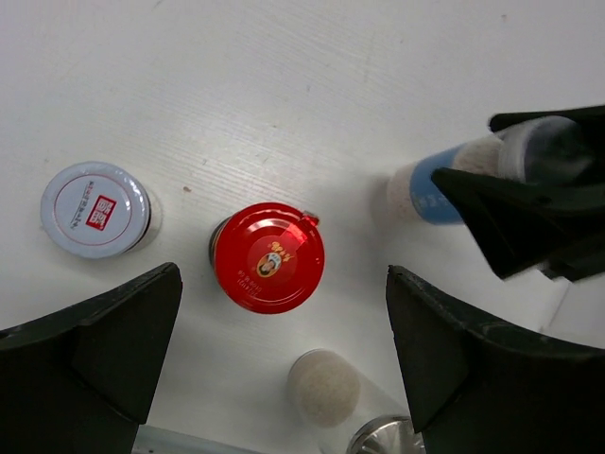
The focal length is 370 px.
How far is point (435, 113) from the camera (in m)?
0.397
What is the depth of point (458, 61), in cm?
40.5
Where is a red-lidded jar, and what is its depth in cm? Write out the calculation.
Location: (267, 248)
Edge pixels: (213, 268), (322, 248)
Apparent span = √((322 - 213)² + (268 - 248)²) = 111 px
Physical span ≈ 6.5 cm
Distance from the camera = focal length · physical span / apparent span = 370 · 6.5 / 111 = 21.7 cm
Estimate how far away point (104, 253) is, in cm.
22.9
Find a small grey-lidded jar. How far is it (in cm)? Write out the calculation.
Location: (99, 213)
Edge pixels: (101, 162), (101, 257)
Apparent span = 257 - 162 = 95 px
Physical span ≈ 5.9 cm
Distance from the camera = focal length · physical span / apparent span = 370 · 5.9 / 95 = 23.0 cm
